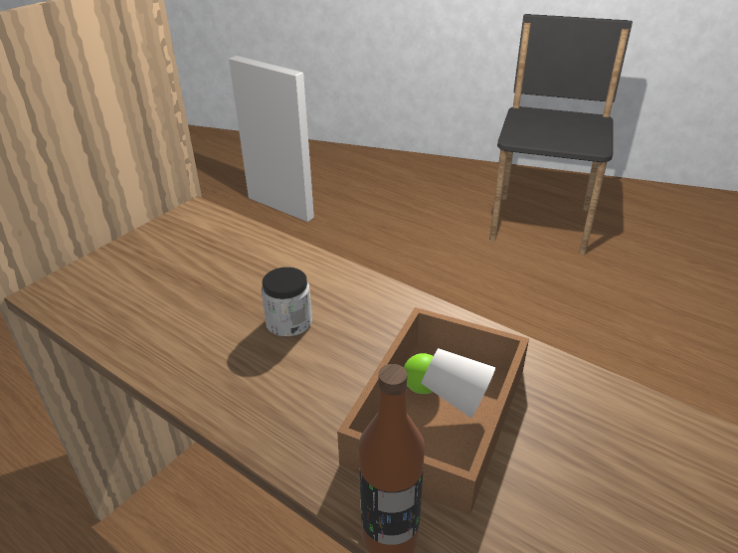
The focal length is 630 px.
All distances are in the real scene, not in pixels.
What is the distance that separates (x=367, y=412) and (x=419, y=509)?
8.09 inches

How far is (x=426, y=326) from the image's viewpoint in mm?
1106

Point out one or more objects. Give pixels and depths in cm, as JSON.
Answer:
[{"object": "bottle", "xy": [391, 472], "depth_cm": 70.3}, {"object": "jar", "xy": [286, 301], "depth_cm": 110.7}, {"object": "cup", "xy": [458, 380], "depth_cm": 93.0}]

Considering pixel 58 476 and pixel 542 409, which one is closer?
pixel 542 409

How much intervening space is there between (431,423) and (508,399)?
12.5cm

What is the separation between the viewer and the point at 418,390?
3.319 ft

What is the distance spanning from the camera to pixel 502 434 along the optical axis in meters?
0.977

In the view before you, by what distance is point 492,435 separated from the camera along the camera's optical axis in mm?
882

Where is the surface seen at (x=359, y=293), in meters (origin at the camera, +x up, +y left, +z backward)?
(-0.035, 0.019, -1.260)

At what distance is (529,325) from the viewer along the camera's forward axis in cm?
234.1

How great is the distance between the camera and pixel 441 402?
1026 mm

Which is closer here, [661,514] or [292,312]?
[661,514]

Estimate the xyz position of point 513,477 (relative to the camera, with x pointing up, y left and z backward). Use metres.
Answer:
(-0.290, -0.208, -0.913)

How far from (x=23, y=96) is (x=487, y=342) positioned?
0.945 metres

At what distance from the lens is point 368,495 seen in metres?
0.748

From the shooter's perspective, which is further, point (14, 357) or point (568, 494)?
point (14, 357)

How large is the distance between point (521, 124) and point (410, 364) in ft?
6.278

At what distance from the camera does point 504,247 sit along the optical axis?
2755 millimetres
